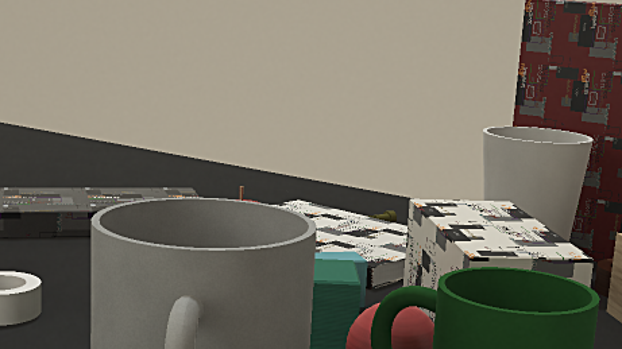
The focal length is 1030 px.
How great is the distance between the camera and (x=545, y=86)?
0.826 meters

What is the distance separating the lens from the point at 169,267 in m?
0.365

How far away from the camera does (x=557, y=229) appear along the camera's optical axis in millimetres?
740

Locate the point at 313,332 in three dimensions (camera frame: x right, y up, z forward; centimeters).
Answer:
(0.2, -9.1, 58.8)

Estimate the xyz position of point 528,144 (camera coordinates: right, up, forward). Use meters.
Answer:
(0.152, 0.021, 0.721)

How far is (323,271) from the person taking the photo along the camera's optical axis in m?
0.602

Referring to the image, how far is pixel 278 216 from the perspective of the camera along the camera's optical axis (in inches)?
17.16

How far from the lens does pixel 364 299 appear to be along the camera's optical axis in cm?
67.7

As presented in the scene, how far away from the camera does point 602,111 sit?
80.8 centimetres

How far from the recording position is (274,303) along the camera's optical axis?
0.379m

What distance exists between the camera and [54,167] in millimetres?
1092
